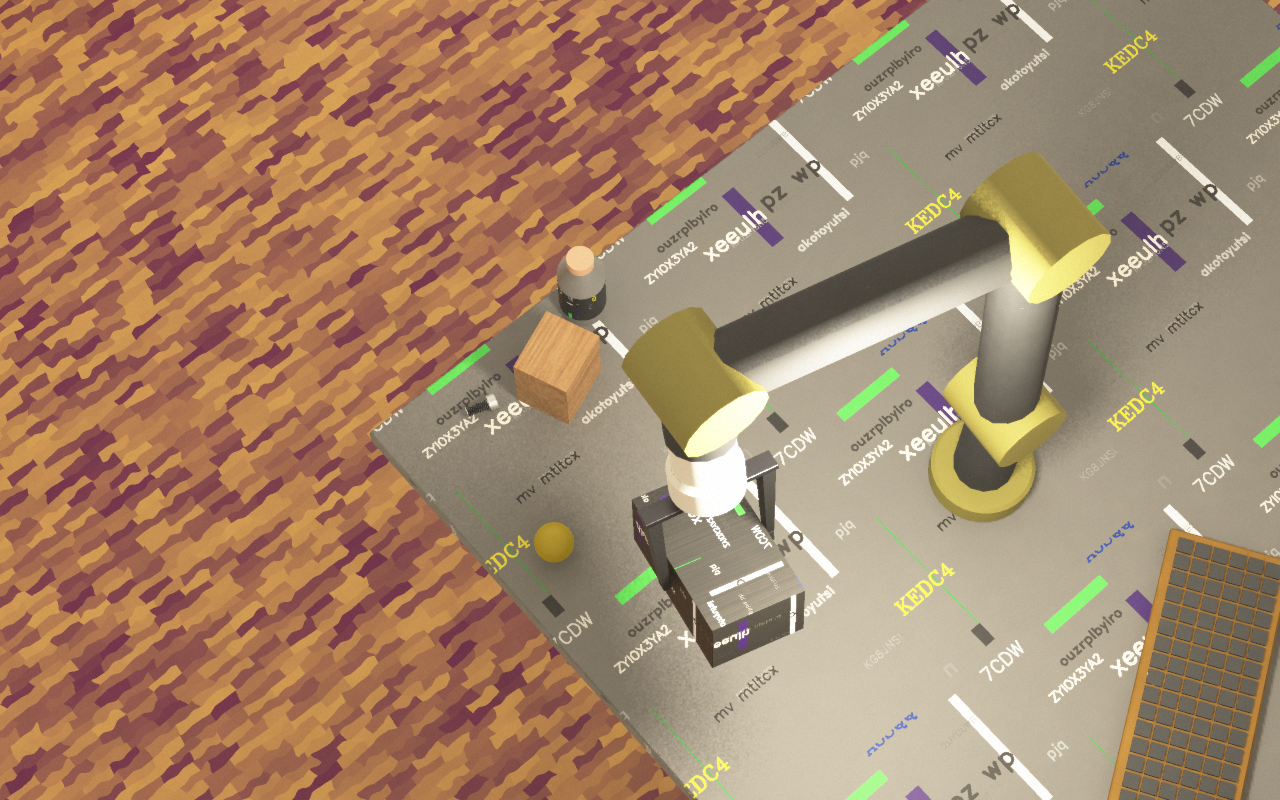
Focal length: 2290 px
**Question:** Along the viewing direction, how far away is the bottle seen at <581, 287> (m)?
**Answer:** 2.49

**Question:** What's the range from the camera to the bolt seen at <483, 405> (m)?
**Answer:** 2.51

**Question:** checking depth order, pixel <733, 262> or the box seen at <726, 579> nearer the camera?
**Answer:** box seen at <726, 579>

